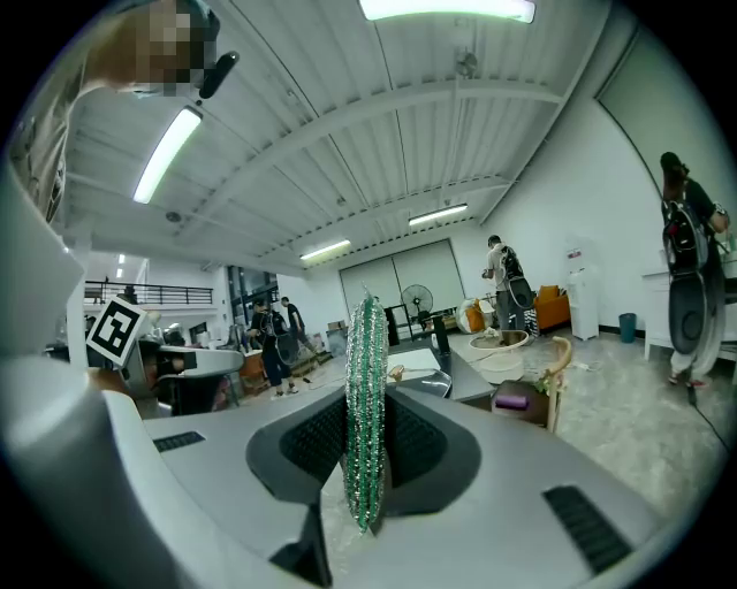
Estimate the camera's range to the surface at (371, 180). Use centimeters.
231.7

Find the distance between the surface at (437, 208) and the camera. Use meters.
3.598

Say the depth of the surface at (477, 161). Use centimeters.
213.4

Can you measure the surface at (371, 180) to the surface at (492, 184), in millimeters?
2325

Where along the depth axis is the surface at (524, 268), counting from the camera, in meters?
2.947

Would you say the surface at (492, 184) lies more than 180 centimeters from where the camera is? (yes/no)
yes

